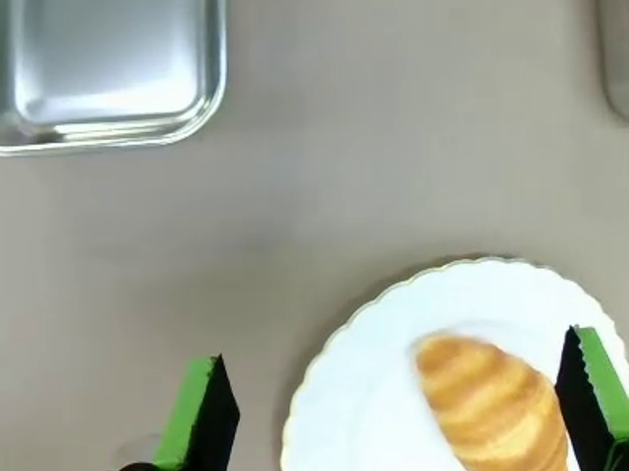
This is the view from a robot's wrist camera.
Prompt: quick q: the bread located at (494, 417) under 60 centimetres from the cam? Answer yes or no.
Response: Yes

